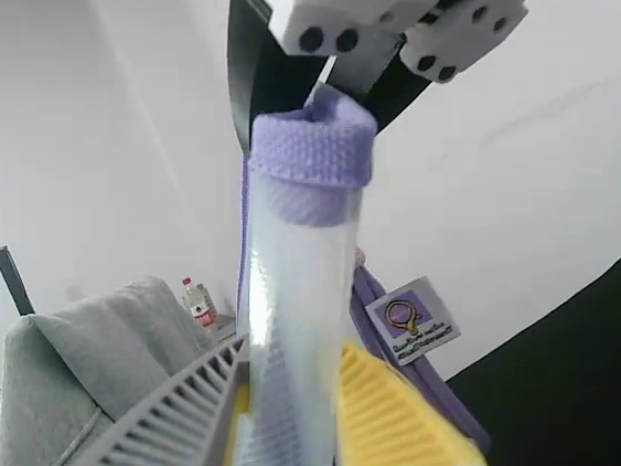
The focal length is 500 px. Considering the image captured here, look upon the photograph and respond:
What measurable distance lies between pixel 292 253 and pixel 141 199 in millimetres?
1608

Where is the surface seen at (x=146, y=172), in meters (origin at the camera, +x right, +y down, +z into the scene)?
(-0.539, -0.197, 1.621)

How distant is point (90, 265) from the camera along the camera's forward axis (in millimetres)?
1641

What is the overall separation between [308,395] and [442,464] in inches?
1.57

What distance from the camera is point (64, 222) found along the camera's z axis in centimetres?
161.6

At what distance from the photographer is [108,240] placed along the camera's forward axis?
5.370 ft

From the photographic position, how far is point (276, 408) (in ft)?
0.431

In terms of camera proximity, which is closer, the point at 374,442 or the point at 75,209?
the point at 374,442

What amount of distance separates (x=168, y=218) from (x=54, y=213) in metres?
0.365

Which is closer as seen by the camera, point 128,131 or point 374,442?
point 374,442

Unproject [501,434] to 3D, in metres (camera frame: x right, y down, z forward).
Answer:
(0.150, 0.158, 0.407)

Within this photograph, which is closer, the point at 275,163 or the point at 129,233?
the point at 275,163

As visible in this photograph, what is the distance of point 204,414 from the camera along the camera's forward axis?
111 millimetres

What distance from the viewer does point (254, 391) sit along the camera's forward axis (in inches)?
5.20

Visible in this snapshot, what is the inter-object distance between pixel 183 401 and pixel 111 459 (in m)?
0.021

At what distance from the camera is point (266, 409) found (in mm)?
132

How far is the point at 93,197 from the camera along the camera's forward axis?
1615 mm

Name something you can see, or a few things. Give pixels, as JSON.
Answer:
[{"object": "small printed tag", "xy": [413, 319]}]
